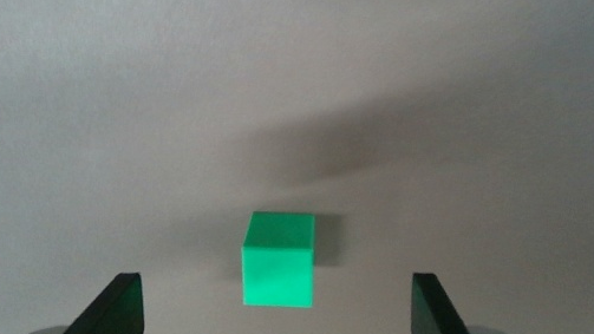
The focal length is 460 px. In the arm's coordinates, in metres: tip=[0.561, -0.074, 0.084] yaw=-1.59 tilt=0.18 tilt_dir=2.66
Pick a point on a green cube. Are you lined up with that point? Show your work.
Green cube: pixel (278, 246)
Going straight down, the gripper lands at: (298, 212)
Offset right in the image ≈ -0.008 m
Offset up in the image ≈ -0.008 m
Image right, in the arm's axes = (cos(yaw), sin(yaw)) = (cos(-1.59), sin(-1.59)) = (-0.019, -1.000)
Image up, in the arm's axes = (-sin(yaw), cos(yaw)) = (1.000, -0.019)
Move = offset right × image right + offset up × image up = -0.008 × (-0.019, -1.000) + (-0.008) × (1.000, -0.019) = (-0.008, 0.008) m
Target = tip + move = (0.561, -0.074) + (-0.008, 0.008) = (0.553, -0.066) m
Length of the move = √((-0.008)² + 0.008²) = 0.011 m
Lined up (within 0.02 m)? 0.011 < 0.02, so yes
